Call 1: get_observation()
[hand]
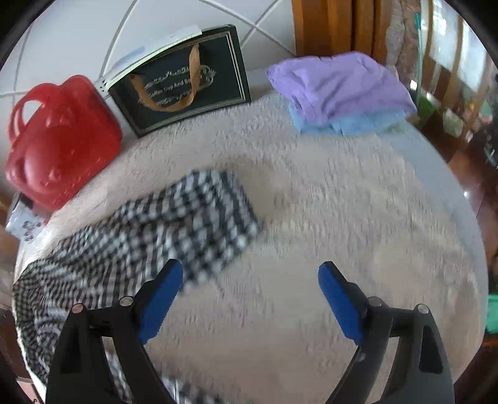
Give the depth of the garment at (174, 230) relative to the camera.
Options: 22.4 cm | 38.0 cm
22.4 cm

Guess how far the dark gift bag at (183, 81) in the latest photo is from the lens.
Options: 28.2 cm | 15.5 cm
28.2 cm

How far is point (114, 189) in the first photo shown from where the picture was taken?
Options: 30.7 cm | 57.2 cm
30.7 cm

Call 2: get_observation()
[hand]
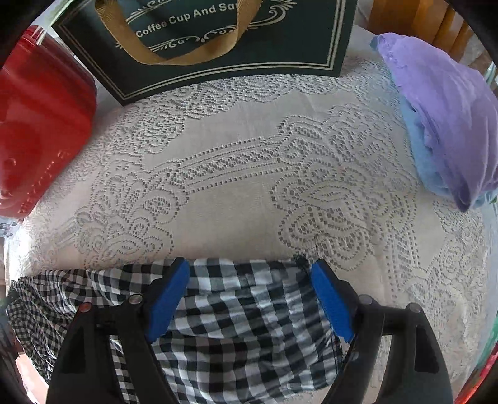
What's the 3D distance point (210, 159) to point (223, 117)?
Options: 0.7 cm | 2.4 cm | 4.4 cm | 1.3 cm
4.4 cm

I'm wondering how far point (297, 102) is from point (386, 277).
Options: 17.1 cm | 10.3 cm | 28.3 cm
17.1 cm

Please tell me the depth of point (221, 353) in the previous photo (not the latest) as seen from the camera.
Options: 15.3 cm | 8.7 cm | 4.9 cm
15.3 cm

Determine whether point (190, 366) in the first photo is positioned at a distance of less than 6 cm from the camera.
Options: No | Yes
No

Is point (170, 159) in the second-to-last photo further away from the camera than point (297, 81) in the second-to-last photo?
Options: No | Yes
Yes

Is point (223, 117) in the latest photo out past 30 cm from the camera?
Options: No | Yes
No

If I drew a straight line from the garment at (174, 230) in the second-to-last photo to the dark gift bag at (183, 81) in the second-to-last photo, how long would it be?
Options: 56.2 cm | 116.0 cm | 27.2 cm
27.2 cm

